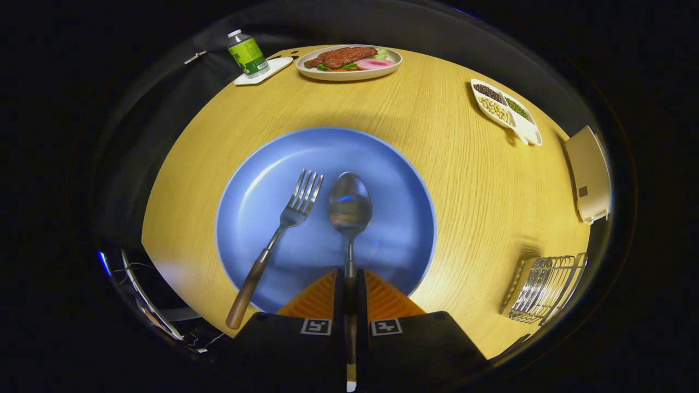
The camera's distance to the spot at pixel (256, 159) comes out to 0.159 metres.
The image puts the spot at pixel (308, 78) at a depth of 0.239 metres.
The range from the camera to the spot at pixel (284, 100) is 0.223 metres.
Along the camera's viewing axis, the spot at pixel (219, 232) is 0.137 metres out.
